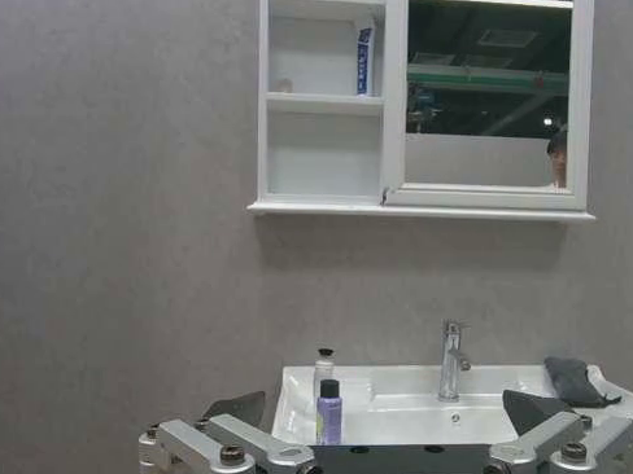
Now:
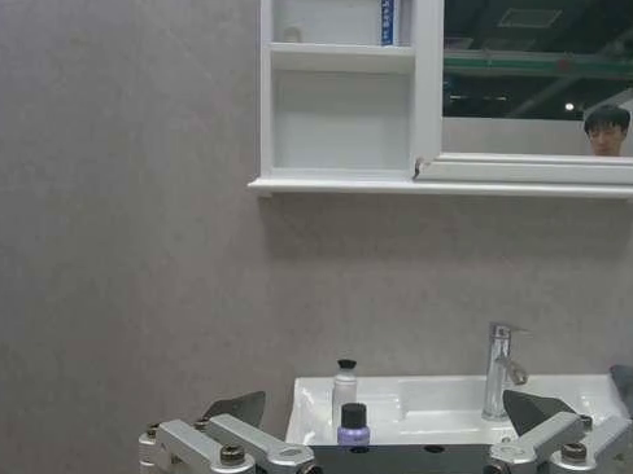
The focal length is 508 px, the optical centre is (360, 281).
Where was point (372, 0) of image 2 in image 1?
[350, 57]
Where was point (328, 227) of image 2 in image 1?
[312, 241]
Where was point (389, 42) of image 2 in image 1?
[364, 90]
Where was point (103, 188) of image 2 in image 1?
[124, 207]
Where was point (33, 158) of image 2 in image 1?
[65, 181]
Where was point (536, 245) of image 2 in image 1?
[483, 258]
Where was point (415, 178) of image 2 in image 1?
[383, 203]
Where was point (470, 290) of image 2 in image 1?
[429, 295]
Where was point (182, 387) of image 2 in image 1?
[188, 374]
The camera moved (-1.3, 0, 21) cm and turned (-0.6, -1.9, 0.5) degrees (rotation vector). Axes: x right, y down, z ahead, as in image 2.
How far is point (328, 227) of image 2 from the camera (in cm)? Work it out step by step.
In image 1: (312, 241)
Lens distortion: small
With the camera's turn undone = (312, 241) rotated by (0.6, 1.9, -0.5) degrees = (329, 236)
Parallax in y = 236 - 227 = 9 px, too small to triangulate
Depth by eye: about 100.0 cm
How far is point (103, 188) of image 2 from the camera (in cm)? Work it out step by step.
In image 1: (124, 207)
Lens distortion: small
With the camera's turn undone = (124, 207) rotated by (0.6, 1.9, -0.5) degrees = (143, 205)
Parallax in x = 143 - 103 = 40 px
Pixels from centre = 143 - 360 = -217 px
Depth = (focal length * move right - pixels from centre * move ahead) / parallax = (508 * (-1.3) - (-217) * 21) / 40 = (-660.4 - (-4557)) / 40 = 3896.6 / 40 = 97.4 cm
